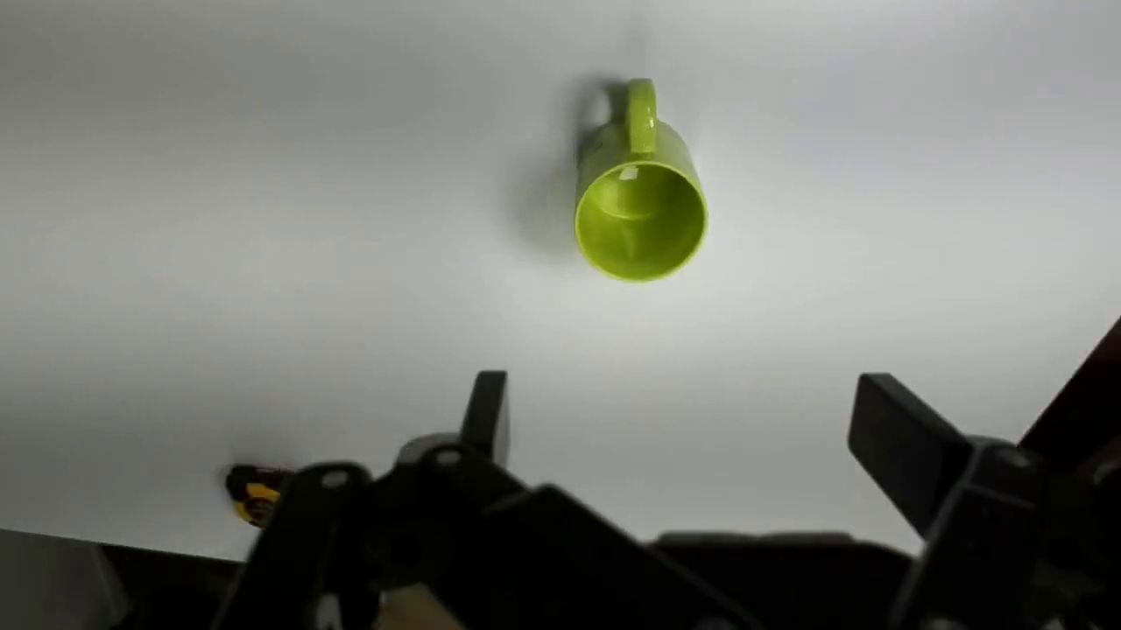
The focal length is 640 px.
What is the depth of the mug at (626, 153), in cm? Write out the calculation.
Real span ~ 14.3 cm
Endpoints: (613, 84), (652, 280)
Apparent span = sqrt((652 - 613)**2 + (280 - 84)**2) = 200 px
Depth = focal length * real span / apparent span = 640 * 14.3 / 200 = 45.8 cm
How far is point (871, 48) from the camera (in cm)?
43.7
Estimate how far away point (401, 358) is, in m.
0.602
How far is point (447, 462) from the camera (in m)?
0.114
